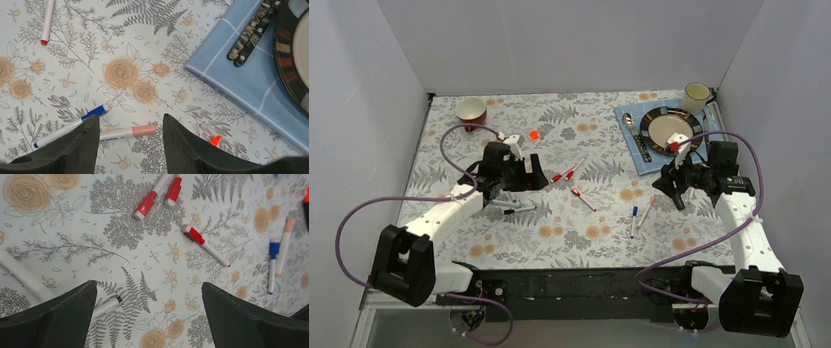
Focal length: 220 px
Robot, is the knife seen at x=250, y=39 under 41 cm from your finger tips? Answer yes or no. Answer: Yes.
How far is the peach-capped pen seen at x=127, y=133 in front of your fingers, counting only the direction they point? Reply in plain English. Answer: Along the tool axis, the peach-capped pen seen at x=127, y=133 sits beyond the tool tip by 5.9 cm.
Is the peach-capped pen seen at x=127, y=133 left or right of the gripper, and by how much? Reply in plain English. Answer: The horizontal offset in the image from the tool tip to the peach-capped pen seen at x=127, y=133 is 0.7 cm to the left.
